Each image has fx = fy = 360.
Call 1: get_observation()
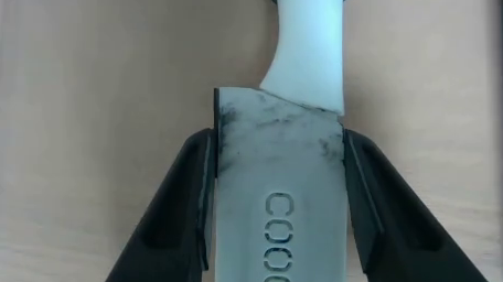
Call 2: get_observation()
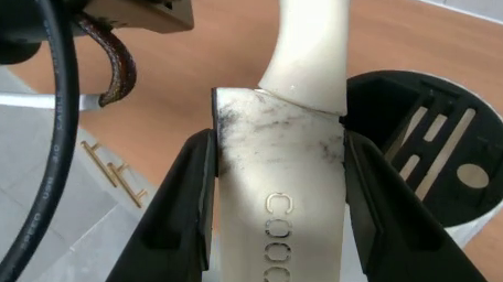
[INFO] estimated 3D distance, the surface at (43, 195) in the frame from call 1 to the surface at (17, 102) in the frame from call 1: 1.8 inches.
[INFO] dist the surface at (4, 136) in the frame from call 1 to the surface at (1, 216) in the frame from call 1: 1.4 inches.
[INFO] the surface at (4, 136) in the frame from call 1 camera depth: 6.3 inches.
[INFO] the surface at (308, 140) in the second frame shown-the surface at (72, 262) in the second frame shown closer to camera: The surface at (308, 140) in the second frame shown.
